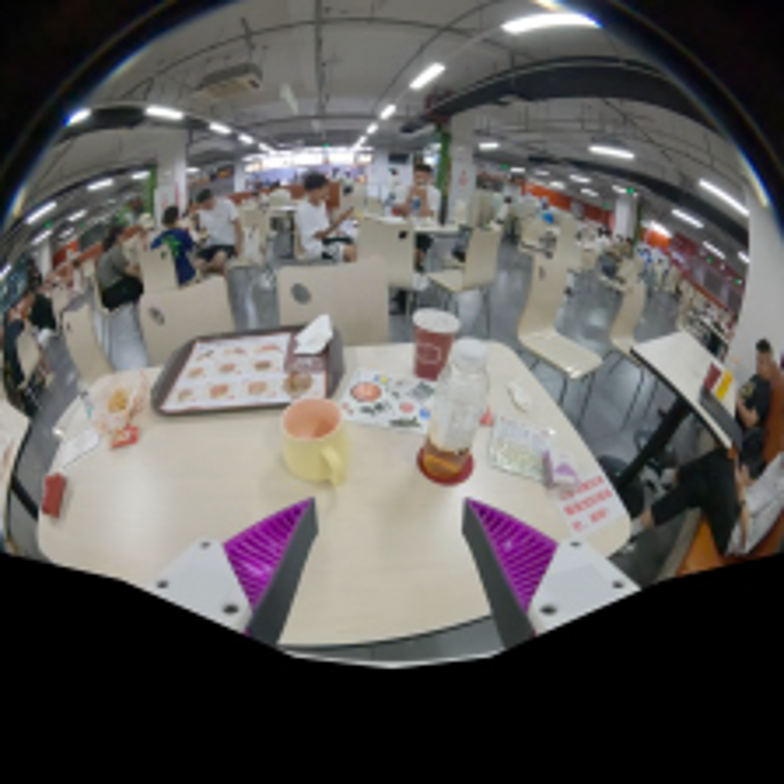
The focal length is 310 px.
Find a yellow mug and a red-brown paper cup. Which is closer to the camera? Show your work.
Yellow mug: pixel (320, 446), depth ≈ 37.5 cm
Red-brown paper cup: pixel (435, 330), depth ≈ 54.5 cm
Comparison: 37.5 < 54.5
Closer: yellow mug
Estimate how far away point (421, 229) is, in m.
2.090
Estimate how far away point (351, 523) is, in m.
0.372
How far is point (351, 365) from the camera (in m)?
0.648
